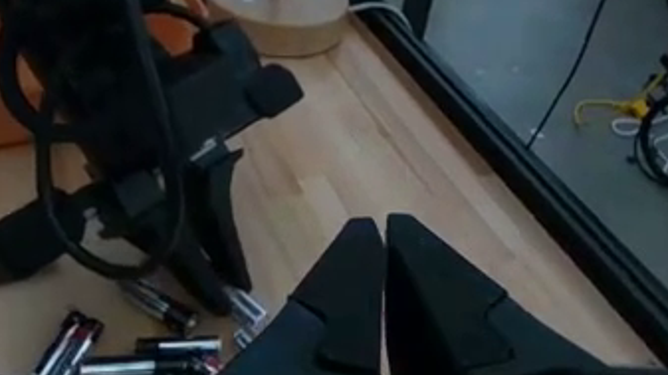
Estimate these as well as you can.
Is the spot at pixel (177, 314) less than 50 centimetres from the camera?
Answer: yes
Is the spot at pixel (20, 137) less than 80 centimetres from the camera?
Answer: yes
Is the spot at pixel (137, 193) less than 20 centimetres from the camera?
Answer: no
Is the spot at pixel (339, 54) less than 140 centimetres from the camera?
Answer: yes
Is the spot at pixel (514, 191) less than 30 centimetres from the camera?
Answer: no
